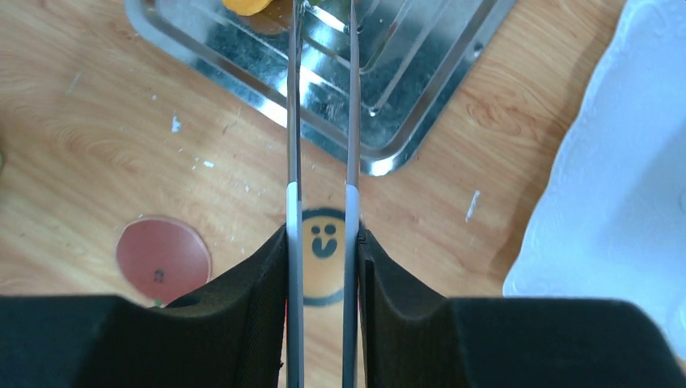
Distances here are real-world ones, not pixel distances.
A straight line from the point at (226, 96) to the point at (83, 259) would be 20 cm long.
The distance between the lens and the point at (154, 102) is 29 cm.
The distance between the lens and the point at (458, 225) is 29 cm.
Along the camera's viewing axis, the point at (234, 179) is 29 cm out.
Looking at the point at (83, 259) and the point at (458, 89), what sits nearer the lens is the point at (458, 89).
